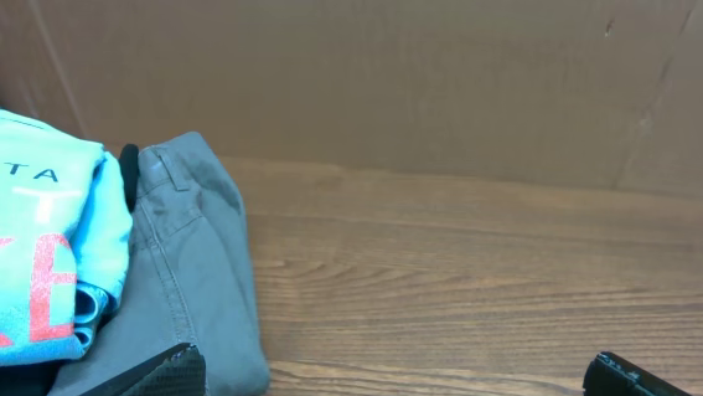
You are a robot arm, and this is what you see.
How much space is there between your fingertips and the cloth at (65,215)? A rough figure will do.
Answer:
9 inches
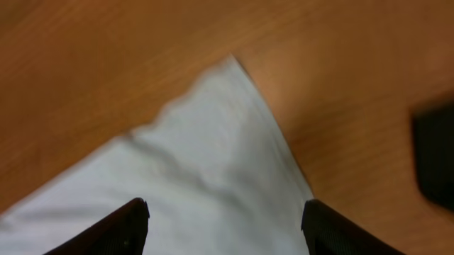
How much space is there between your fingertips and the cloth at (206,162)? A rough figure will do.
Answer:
5 inches
